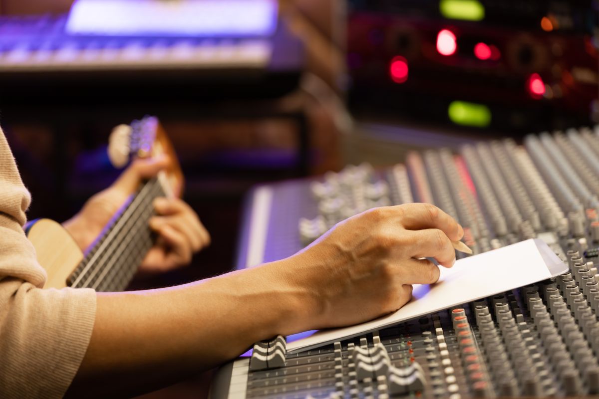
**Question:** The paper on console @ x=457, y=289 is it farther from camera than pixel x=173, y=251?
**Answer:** No.

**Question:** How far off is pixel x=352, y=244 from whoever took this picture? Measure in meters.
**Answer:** 0.943 meters.

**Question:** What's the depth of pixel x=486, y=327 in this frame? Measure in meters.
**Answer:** 0.881 meters.

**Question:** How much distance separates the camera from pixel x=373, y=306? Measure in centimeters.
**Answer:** 92.7 centimeters.

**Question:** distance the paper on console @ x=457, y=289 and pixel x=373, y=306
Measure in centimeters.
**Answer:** 7.7 centimeters.

